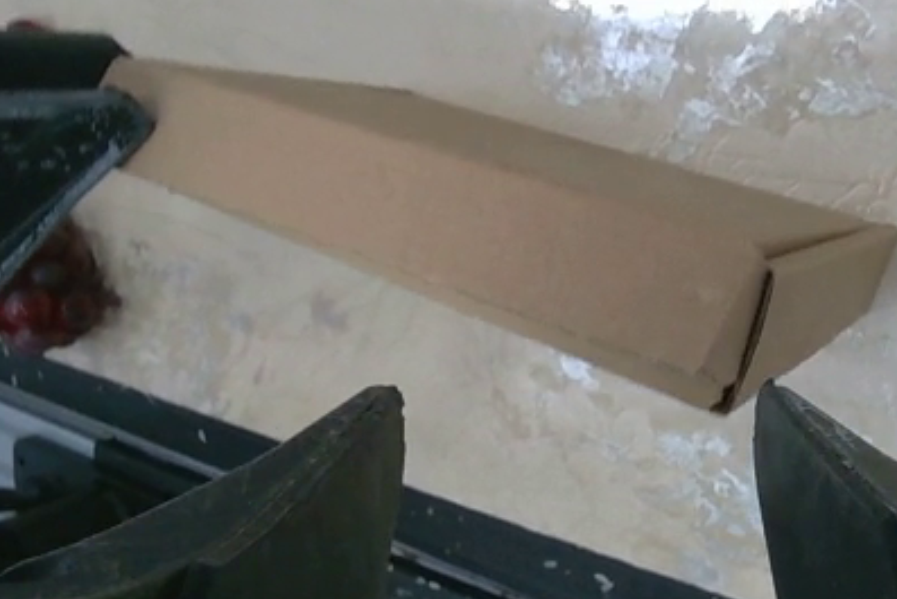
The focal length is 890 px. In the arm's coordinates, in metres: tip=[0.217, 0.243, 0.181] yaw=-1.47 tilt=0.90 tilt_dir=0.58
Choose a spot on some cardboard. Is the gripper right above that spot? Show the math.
Cardboard: pixel (688, 283)
Going straight down, the gripper lands at: (646, 378)
Error right in the picture: about 0.008 m
Error up in the picture: about 0.019 m
Picture right, in the arm's axes = (cos(yaw), sin(yaw)) = (cos(-1.47), sin(-1.47)) = (0.101, -0.995)
Picture up, in the arm's axes = (-sin(yaw), cos(yaw)) = (0.995, 0.101)
Move = error right * picture right + error up * picture up = 0.008 * (0.101, -0.995) + 0.019 * (0.995, 0.101) = (0.020, -0.006) m
New position = tip + move = (0.217, 0.243) + (0.020, -0.006) = (0.237, 0.237) m
Distance to move = sqrt(0.020^2 + (-0.006)^2) = 0.021 m
Lined up (within 0.02 m)? 0.021 >= 0.02, so no
